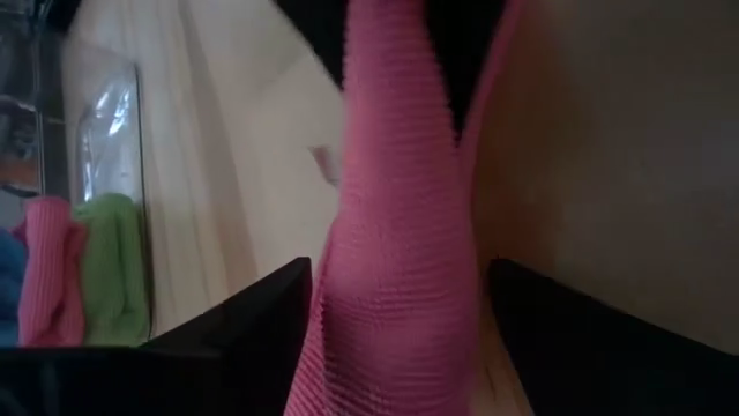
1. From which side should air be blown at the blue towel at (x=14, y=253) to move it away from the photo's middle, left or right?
Right.
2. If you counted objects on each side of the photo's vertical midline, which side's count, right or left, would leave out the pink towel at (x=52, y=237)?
Right.
